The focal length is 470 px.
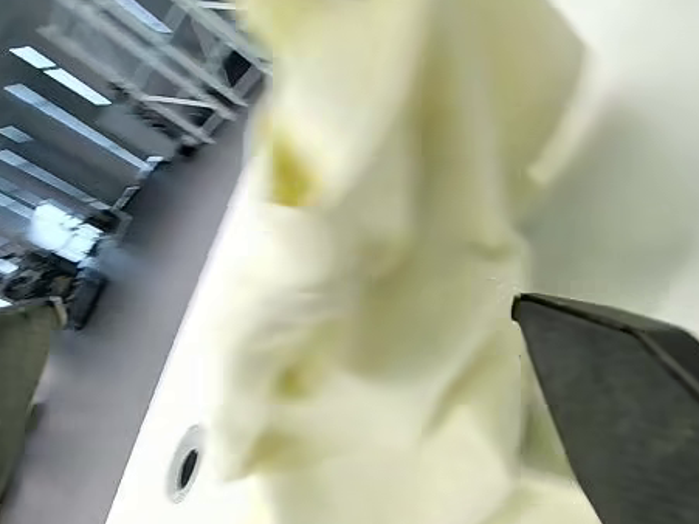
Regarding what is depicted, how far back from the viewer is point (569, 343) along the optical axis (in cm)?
7.9

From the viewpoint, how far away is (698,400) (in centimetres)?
5.4

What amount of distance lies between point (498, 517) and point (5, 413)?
0.136 metres

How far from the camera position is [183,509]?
0.369 meters

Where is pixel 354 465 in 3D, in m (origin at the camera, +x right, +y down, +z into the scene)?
(0.002, 0.066, 0.146)

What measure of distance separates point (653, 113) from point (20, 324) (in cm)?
23.1

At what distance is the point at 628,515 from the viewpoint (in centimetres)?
6.5

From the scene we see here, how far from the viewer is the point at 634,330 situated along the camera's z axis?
2.57 inches

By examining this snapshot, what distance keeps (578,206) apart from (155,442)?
47.5cm

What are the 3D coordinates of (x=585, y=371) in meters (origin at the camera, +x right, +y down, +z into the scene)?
(0.037, 0.017, 0.075)

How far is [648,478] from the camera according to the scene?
61 millimetres

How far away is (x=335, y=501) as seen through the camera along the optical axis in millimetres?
149

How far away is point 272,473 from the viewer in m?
0.143

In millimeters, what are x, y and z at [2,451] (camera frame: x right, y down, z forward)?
(-57, 31, 72)

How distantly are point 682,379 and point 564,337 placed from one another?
0.078ft

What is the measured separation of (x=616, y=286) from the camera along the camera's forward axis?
17.0 cm

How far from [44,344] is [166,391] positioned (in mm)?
495
